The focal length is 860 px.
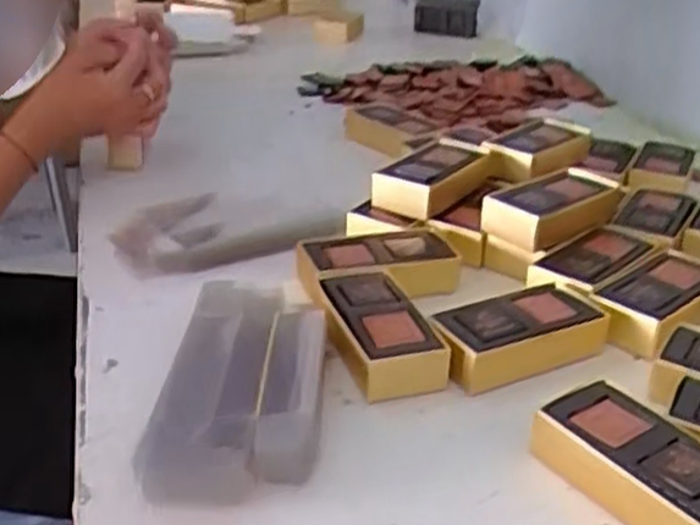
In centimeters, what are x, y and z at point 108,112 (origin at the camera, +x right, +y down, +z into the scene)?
(-20.3, -12.6, 73.1)

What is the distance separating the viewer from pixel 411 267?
0.636 m

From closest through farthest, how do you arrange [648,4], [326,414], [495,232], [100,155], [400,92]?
[326,414], [495,232], [100,155], [400,92], [648,4]

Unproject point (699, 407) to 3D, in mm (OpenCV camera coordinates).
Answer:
(199, 82, 484)

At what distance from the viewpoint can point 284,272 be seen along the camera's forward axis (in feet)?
2.168

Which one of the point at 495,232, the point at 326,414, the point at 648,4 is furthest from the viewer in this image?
the point at 648,4

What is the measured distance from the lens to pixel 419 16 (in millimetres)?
1362

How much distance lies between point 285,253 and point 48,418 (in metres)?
0.402

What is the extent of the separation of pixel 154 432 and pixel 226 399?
0.043 meters

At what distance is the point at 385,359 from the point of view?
0.522 m

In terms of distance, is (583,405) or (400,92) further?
(400,92)

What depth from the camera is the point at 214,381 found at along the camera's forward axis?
1.636 feet

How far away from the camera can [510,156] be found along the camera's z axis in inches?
30.17

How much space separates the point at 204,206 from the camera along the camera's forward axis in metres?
0.716

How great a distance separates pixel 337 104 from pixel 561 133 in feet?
0.998

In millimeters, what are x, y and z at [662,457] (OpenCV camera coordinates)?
(162, 101, 442)

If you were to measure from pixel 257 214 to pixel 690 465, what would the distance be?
1.319 feet

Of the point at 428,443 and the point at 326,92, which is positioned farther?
the point at 326,92

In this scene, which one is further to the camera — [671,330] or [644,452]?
[671,330]

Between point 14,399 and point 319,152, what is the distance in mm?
419

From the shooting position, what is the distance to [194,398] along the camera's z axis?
0.487m

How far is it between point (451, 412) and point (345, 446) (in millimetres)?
78

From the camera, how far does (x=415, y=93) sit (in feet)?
3.437
